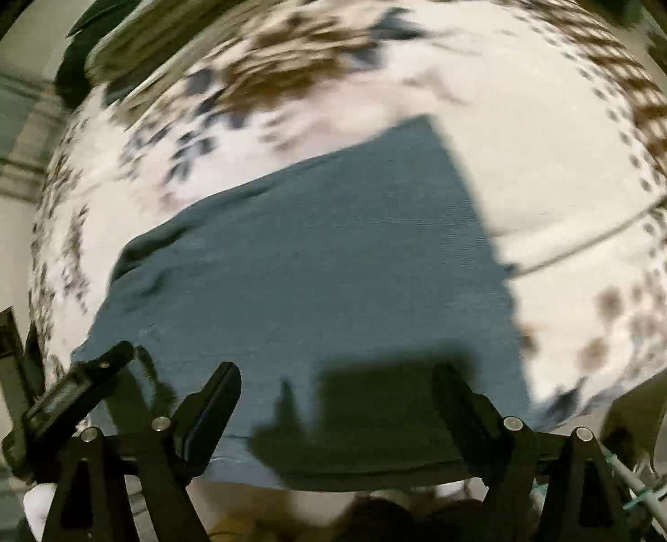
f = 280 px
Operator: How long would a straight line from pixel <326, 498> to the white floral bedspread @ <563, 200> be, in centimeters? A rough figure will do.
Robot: 111cm.
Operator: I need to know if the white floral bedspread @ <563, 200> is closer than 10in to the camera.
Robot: Yes.
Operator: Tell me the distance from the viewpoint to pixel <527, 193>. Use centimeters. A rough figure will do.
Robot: 17cm.
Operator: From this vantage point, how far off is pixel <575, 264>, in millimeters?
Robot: 154mm.
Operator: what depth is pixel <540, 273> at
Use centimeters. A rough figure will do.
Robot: 16cm.
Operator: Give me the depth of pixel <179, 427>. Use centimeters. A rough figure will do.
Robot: 7cm.
